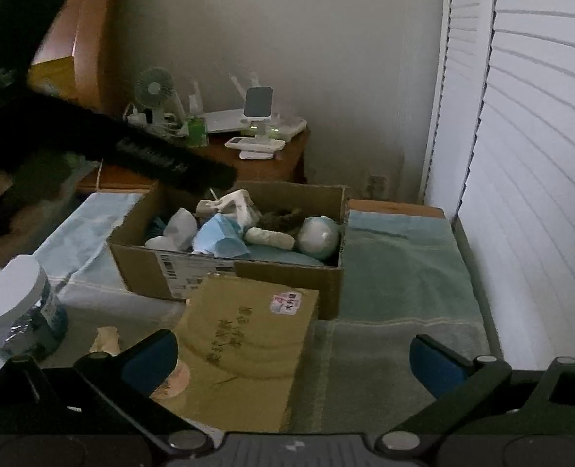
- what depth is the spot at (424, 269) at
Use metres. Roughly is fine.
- About 0.37 m
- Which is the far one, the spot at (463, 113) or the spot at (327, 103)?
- The spot at (327, 103)
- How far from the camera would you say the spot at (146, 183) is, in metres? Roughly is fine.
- About 0.69 m
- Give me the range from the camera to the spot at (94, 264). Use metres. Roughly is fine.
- About 0.40 m
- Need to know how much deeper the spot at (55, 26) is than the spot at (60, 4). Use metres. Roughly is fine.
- About 0.66 m
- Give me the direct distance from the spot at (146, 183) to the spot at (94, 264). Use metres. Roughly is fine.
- About 0.33 m
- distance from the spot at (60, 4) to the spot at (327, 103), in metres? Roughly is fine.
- About 0.89 m
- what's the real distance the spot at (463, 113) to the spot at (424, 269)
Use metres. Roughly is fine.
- About 0.38 m
